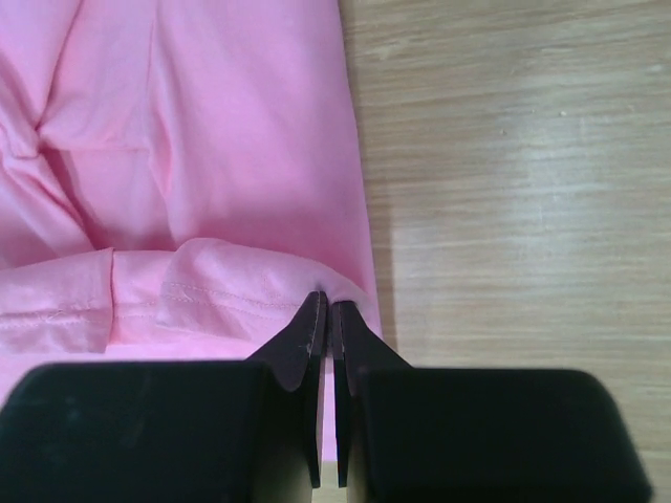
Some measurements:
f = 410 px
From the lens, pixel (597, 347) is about twenty-one centimetres away.
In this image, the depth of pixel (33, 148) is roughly twenty centimetres.
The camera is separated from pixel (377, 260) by twenty-one centimetres.
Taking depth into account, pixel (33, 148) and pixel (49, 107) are two centimetres apart.
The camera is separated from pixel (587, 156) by seventeen centimetres.
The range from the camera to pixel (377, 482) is three centimetres.
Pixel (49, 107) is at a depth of nineteen centimetres.
